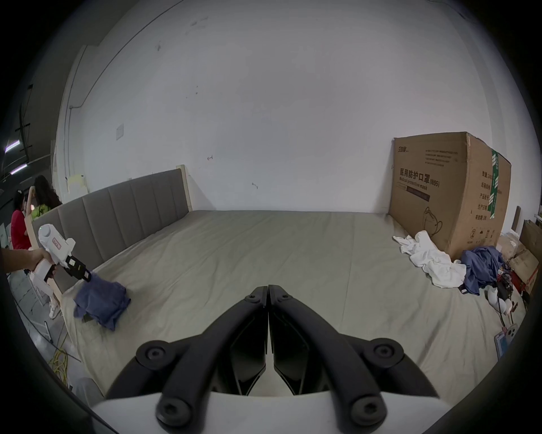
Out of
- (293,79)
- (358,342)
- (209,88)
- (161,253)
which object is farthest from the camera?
(209,88)

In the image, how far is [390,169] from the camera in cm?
80.6

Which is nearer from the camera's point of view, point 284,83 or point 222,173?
point 284,83

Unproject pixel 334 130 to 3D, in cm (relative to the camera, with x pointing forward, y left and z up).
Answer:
(81.5, -37.7, 51.6)

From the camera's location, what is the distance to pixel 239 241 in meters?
0.681

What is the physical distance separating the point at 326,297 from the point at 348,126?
91.3 cm

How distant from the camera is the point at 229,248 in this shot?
0.634 meters

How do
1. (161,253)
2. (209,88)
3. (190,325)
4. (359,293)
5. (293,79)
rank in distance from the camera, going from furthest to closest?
(209,88), (293,79), (161,253), (359,293), (190,325)

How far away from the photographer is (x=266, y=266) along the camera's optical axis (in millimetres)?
514

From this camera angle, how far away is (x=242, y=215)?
1014 millimetres

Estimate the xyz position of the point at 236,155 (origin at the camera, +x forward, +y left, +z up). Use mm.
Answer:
(1011, 234, 416)

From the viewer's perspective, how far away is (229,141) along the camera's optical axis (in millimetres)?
982

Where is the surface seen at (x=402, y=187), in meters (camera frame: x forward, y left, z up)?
(0.694, -0.742, 0.170)

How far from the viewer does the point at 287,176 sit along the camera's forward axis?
3.238ft

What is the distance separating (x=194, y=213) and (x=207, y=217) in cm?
20.0

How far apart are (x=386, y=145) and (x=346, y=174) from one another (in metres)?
0.333

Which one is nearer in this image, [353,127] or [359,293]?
[359,293]

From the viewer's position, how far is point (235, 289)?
418 mm

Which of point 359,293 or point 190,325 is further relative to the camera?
point 359,293

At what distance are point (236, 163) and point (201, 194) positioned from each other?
1.275 feet

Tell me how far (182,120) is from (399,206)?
1.629 metres

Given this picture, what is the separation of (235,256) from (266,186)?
1.928ft

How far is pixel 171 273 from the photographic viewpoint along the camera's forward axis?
1.567ft
